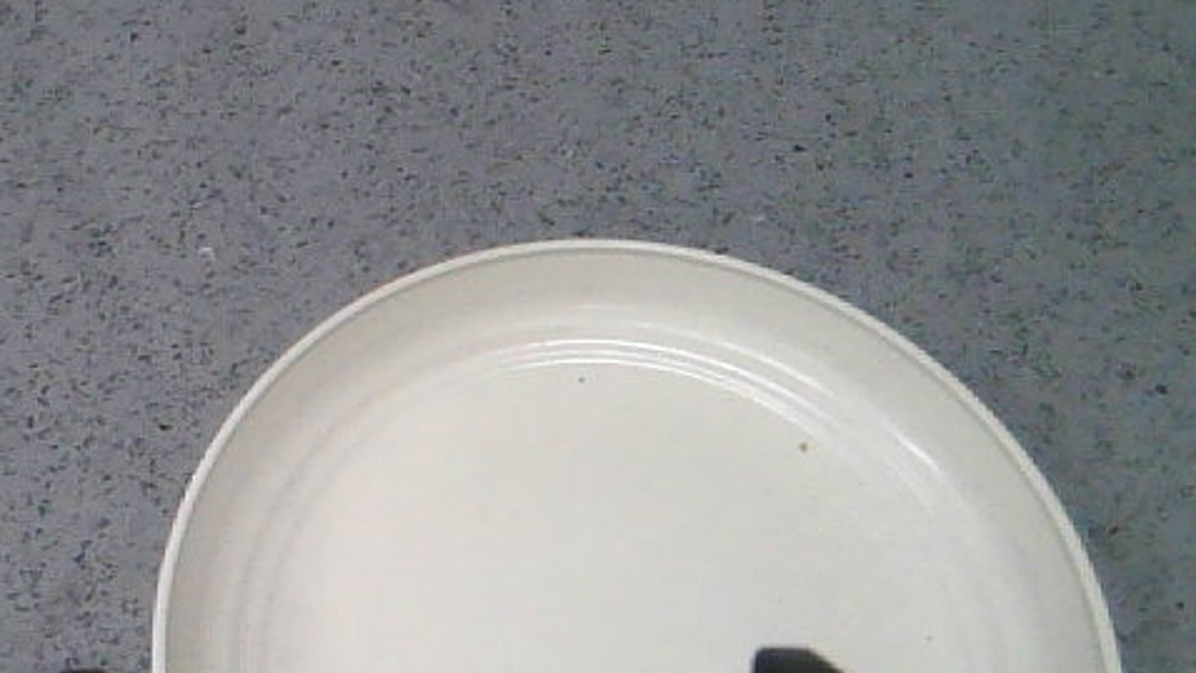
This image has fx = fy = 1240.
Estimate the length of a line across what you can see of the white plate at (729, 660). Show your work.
Actual span ≈ 19.3 cm
Opposite edges: (155, 667), (1114, 656)
Apparent span = sqrt((1114 - 155)^2 + (667 - 656)^2) = 959 px
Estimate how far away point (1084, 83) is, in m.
0.38
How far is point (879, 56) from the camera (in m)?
0.39
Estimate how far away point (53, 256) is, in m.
0.34
